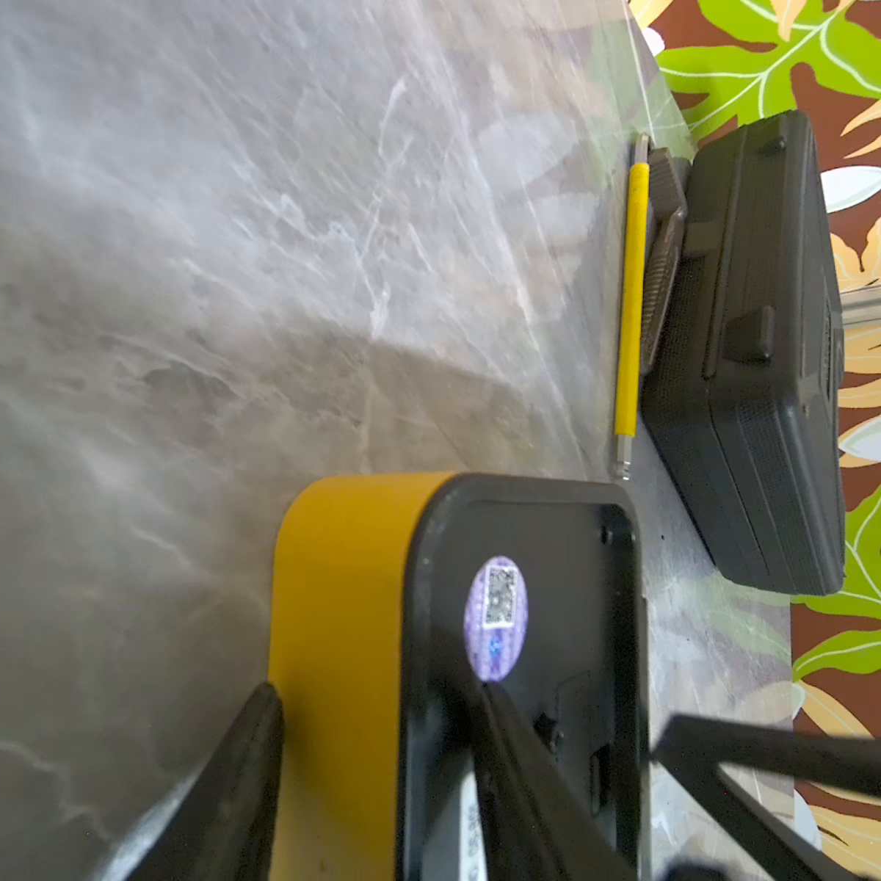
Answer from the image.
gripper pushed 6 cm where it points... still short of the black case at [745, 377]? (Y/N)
Y
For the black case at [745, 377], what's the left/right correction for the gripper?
right by 0.17 m
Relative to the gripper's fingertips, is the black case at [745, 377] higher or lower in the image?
higher
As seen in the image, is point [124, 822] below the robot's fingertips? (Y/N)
Y
